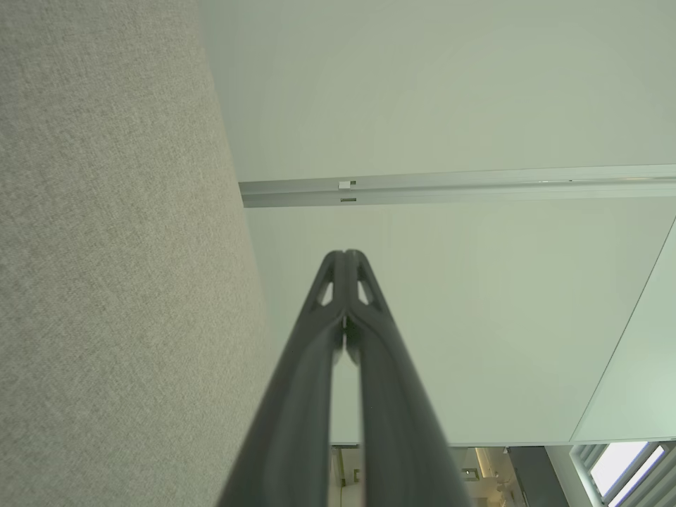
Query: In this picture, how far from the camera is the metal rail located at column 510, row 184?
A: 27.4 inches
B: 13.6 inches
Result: A
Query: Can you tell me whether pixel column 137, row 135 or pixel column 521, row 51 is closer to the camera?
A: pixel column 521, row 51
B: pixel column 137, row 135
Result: B
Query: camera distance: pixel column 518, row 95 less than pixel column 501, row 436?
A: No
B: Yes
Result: B
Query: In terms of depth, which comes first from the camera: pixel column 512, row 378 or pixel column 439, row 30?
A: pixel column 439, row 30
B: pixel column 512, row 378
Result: A
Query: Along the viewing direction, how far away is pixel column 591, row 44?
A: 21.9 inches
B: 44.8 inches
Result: A
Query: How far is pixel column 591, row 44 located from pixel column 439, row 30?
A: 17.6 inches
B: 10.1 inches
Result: B
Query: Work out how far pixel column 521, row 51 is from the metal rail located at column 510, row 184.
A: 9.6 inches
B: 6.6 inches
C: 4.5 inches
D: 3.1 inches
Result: A
